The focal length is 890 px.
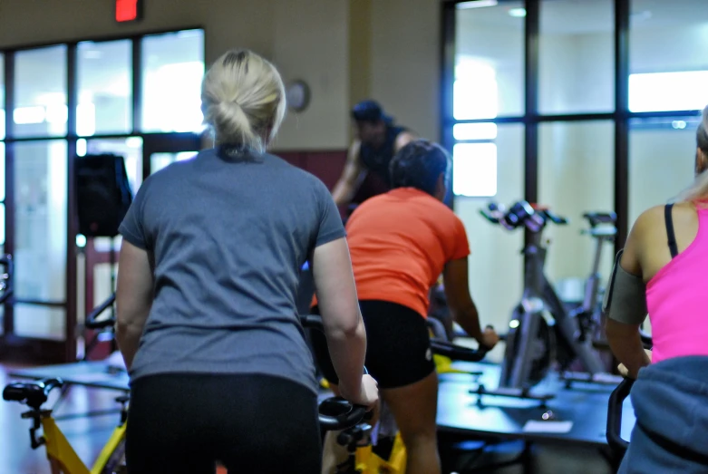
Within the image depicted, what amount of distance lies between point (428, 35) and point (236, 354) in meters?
5.44

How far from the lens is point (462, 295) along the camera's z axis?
9.32 ft

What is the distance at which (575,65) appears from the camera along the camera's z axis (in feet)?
22.8

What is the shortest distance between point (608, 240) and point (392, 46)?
2155mm

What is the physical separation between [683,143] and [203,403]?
20.8ft

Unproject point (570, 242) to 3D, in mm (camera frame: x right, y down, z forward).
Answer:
(1889, 47, 7742)

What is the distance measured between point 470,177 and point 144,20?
301 cm

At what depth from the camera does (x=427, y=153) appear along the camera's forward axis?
2.90m

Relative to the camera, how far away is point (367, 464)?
2.60 m

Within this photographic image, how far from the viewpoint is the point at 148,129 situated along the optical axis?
24.3ft

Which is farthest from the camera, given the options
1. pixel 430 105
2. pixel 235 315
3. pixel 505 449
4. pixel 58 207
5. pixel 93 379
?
pixel 58 207

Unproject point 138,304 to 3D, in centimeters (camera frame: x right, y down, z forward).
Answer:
(-40, 12, 163)

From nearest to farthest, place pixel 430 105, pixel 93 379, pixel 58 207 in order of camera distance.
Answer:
pixel 93 379
pixel 430 105
pixel 58 207

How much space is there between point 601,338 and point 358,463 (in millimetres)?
3581

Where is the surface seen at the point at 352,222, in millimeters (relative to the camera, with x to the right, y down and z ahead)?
(-6, -48, 2955)

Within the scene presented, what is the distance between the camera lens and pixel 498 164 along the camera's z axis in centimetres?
692

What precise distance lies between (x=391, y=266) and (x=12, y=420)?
3409 mm

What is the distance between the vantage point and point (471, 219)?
734 cm

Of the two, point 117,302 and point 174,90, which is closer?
point 117,302

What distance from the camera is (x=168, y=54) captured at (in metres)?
7.37

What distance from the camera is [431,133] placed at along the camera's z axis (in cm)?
656

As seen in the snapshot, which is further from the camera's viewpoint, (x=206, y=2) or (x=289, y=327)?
(x=206, y=2)

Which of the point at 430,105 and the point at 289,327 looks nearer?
the point at 289,327
